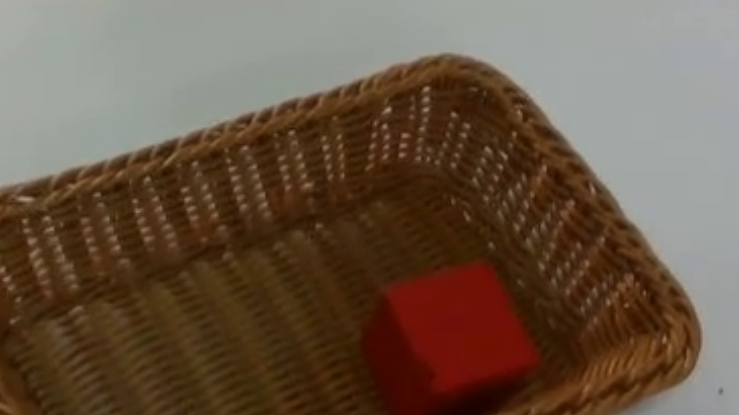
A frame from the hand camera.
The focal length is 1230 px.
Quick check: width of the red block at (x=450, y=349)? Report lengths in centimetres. 6.3 centimetres.
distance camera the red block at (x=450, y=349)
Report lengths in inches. 19.4 inches.
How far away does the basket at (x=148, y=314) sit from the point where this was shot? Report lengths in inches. 21.6 inches.
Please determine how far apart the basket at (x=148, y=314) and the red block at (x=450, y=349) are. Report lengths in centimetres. 13.6 centimetres.
